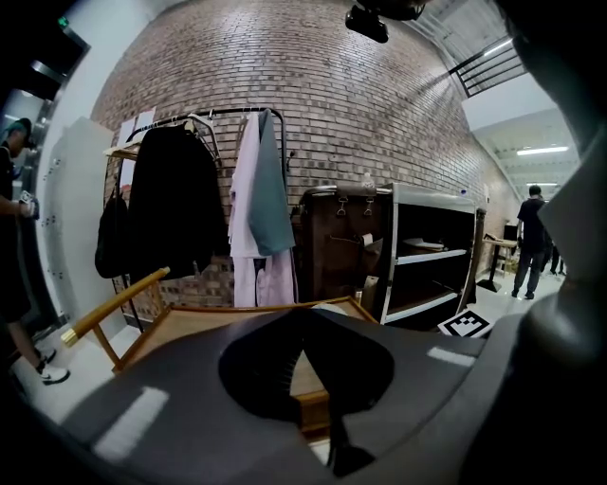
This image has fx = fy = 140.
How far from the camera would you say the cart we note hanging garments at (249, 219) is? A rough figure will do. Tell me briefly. Looks like 39 centimeters.
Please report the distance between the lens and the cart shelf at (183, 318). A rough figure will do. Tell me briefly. Maybe 32 centimeters.
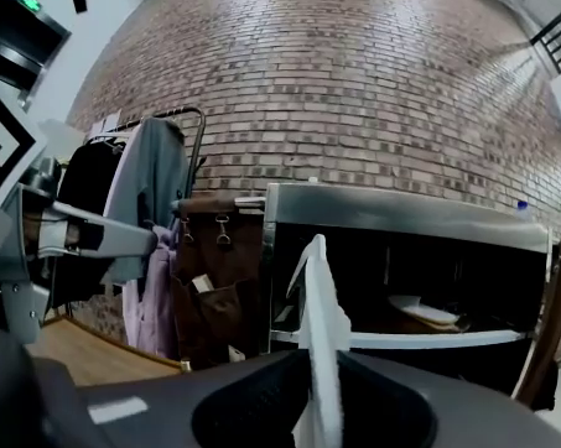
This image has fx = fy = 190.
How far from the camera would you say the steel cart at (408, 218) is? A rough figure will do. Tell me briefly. Looks like 30 centimeters.
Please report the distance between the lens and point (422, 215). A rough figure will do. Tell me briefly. Maybe 29 centimeters.
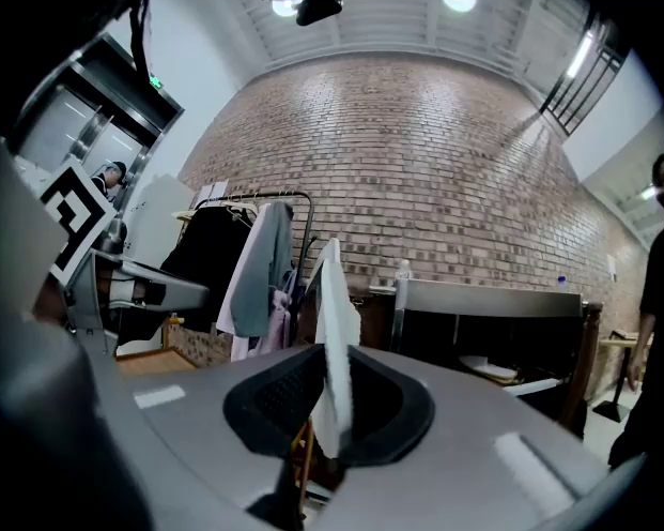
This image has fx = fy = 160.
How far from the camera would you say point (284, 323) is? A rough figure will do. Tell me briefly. Looks like 62 centimeters.
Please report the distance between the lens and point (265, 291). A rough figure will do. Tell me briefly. Maybe 50 centimeters.
